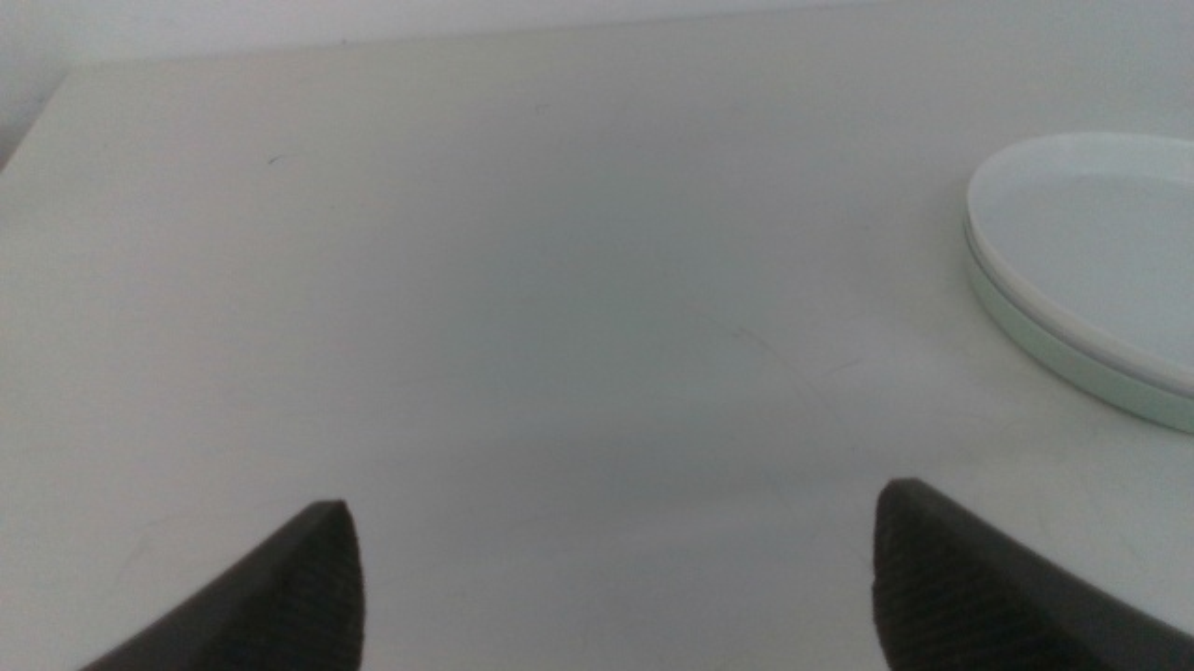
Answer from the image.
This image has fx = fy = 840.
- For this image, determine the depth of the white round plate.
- 16.0 inches
